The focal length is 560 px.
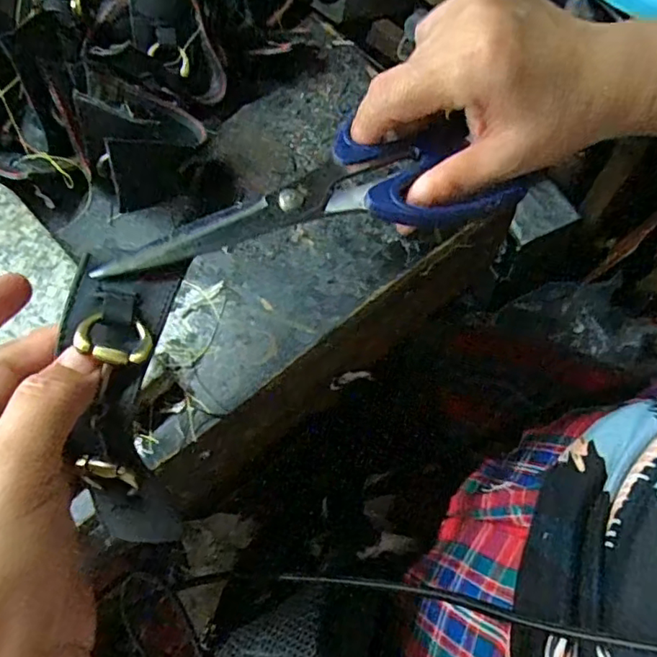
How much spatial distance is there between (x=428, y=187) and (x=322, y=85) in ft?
0.51

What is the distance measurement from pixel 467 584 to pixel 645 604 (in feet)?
0.35

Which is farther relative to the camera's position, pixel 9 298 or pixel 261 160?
pixel 261 160

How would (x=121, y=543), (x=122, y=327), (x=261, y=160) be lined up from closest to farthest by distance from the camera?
(x=122, y=327), (x=261, y=160), (x=121, y=543)

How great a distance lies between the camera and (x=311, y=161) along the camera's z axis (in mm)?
332

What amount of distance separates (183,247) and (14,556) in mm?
120

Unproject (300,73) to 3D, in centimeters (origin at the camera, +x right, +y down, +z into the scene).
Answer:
(-1.8, -16.6, 36.6)

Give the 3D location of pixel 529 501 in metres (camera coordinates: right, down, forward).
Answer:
(0.114, 0.098, 0.318)

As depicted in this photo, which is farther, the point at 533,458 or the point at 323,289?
the point at 533,458

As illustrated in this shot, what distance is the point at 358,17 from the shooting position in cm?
115.5

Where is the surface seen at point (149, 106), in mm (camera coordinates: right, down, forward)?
(-100, -123, 312)

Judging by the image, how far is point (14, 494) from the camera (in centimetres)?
15.3

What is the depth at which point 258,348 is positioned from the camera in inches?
11.18

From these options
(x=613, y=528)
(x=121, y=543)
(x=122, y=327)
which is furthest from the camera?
(x=121, y=543)

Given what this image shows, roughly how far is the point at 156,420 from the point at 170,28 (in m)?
0.23

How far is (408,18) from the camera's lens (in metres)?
1.14

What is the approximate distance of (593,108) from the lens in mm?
237

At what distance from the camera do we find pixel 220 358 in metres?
0.28

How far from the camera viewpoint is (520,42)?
0.22 m

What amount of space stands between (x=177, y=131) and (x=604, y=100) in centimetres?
21.8

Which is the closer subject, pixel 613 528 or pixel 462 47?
pixel 462 47

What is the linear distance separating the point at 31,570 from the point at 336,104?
299 mm

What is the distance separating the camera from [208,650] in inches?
12.72
